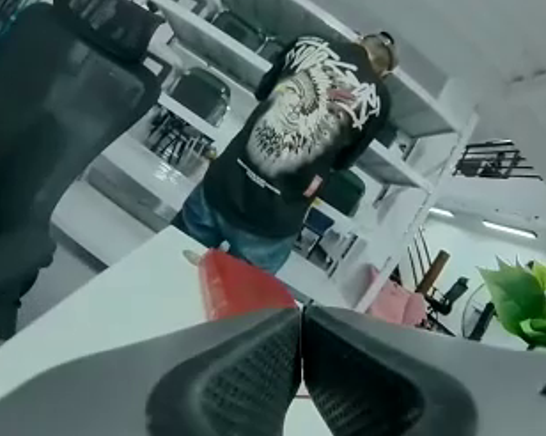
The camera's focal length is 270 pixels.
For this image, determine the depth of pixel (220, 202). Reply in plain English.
Depth: 0.80 m.
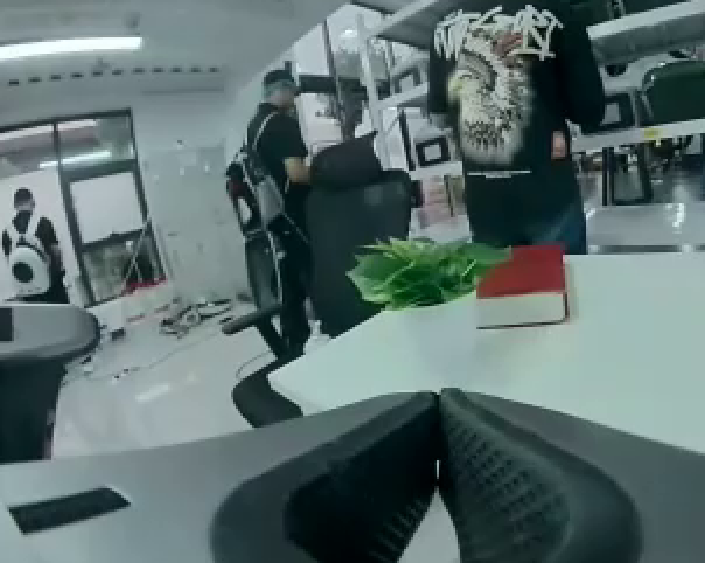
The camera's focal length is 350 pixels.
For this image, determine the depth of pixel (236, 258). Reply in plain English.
Depth: 4.27 m.
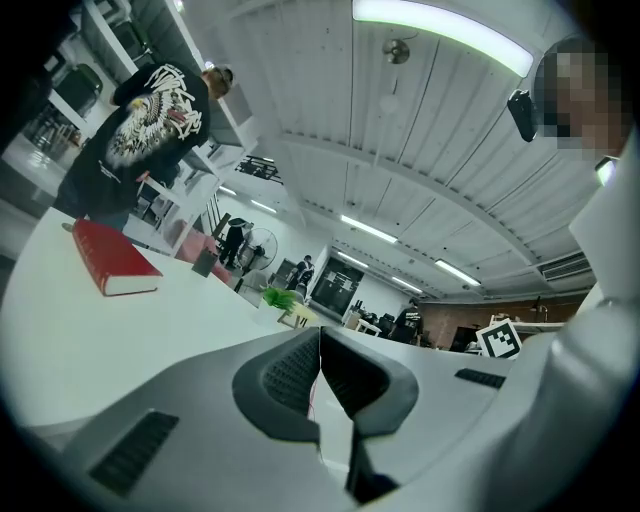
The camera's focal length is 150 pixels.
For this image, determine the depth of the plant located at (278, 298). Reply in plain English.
Depth: 0.55 m.
